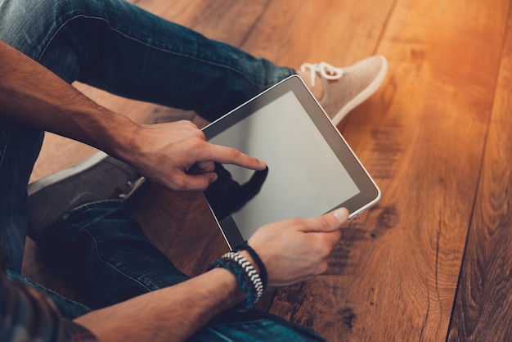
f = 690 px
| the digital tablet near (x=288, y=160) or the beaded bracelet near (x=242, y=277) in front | The beaded bracelet. |
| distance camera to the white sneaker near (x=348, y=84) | 1.34 metres. |
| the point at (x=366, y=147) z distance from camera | 1.34 metres. |
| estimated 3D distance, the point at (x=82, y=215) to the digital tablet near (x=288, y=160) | 0.37 metres. |
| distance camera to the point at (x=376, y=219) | 1.25 metres. |
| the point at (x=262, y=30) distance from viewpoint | 1.55 metres. |
